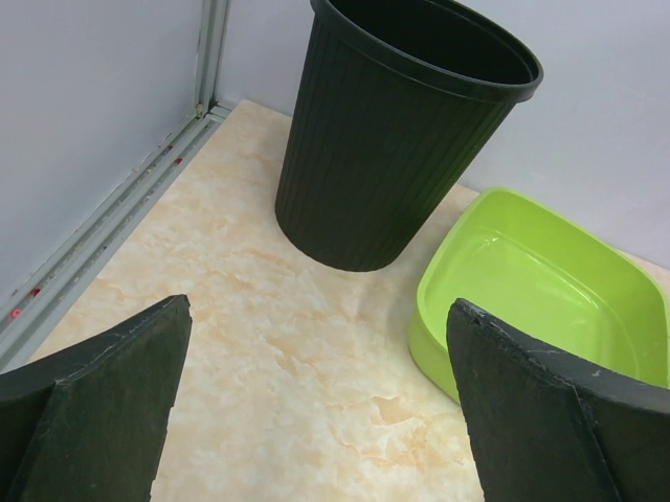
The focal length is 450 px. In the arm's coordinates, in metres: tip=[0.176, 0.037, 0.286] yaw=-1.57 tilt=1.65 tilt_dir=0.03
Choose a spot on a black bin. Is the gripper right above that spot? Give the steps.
Black bin: at (419, 72)
Going straight down, the gripper lands: below the image
Offset right in the image ≈ 0.087 m
Offset up in the image ≈ 0.259 m
Image right, in the arm's axes = (cos(yaw), sin(yaw)) = (cos(-1.57), sin(-1.57)) = (0.001, -1.000)
Image up, in the arm's axes = (-sin(yaw), cos(yaw)) = (1.000, 0.001)
Move = offset right × image right + offset up × image up = 0.087 × (0.001, -1.000) + 0.259 × (1.000, 0.001) = (0.259, -0.087) m
Goal = tip + move = (0.176, 0.037) + (0.259, -0.087) = (0.435, -0.050) m
Length of the move = √(0.259² + (-0.087)²) = 0.273 m
Lined up (within 0.02 m)? 0.273 ≥ 0.02, so no
